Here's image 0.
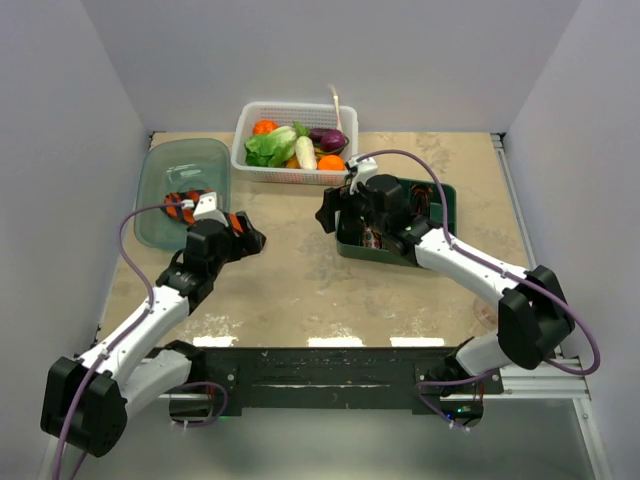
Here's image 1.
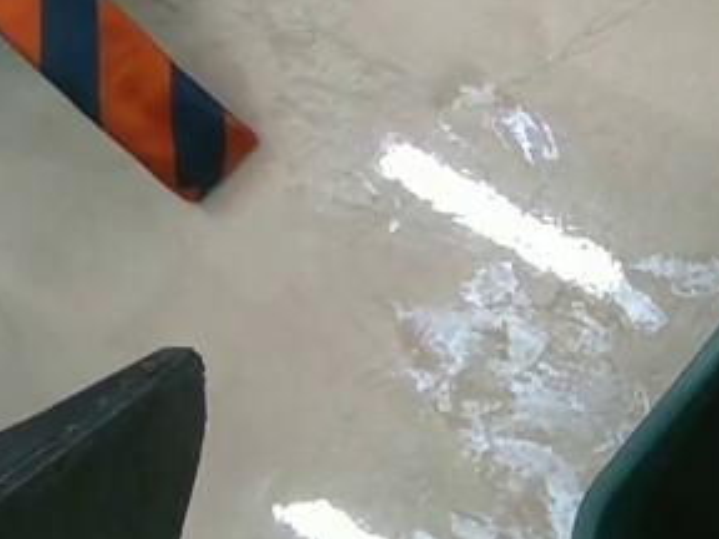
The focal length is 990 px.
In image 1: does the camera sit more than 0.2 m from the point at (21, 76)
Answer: Yes.
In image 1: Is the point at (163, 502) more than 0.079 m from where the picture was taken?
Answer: Yes.
